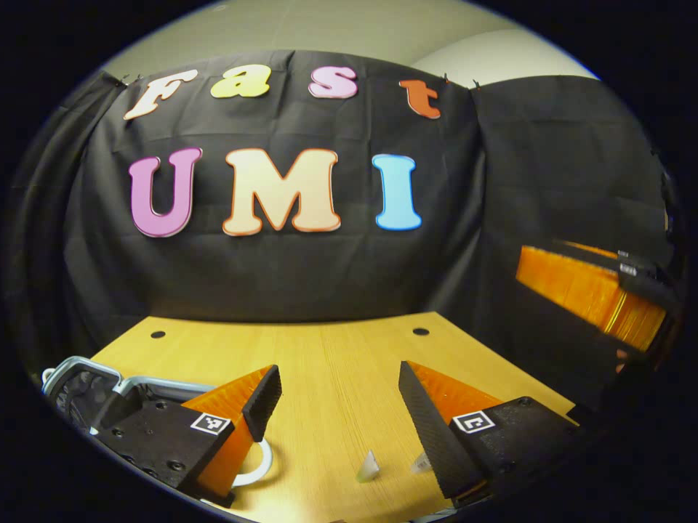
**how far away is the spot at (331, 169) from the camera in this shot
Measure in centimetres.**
64.3 centimeters.

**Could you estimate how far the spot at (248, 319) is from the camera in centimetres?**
68.2 centimeters.

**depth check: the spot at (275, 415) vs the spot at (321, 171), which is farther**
The spot at (321, 171).

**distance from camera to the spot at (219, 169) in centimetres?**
55.5 centimeters.

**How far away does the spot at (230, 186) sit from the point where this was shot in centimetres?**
57.3 centimeters.

